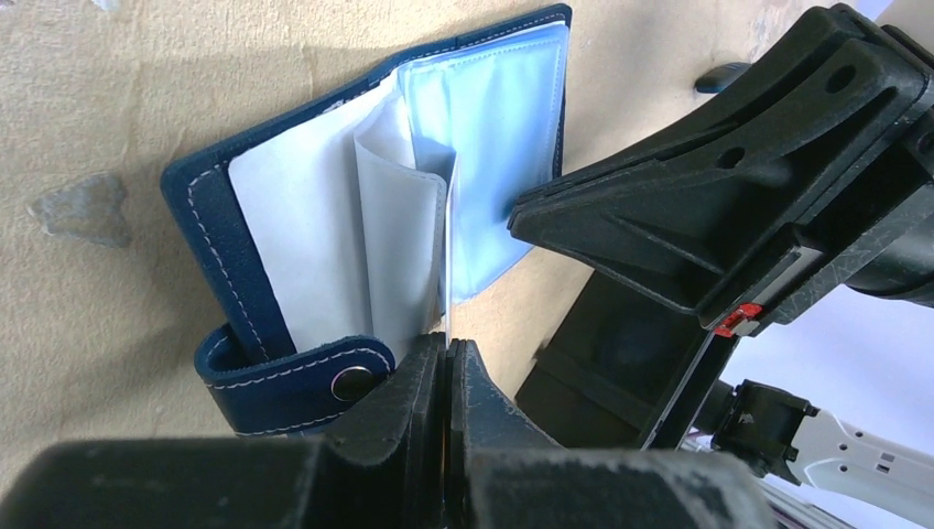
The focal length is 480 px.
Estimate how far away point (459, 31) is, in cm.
15.4
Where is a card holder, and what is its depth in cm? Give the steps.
Location: (341, 208)
Edge pixels: (336, 92), (442, 312)
Size in pixels = sqrt((442 - 336)^2 + (312 - 92)^2) = 244 px
Actual size ≈ 7.1 cm
Depth = focal length * actual size / size in pixels = 480 * 7.1 / 244 = 14.0 cm
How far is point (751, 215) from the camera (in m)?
0.164
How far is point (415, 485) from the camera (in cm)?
6.8
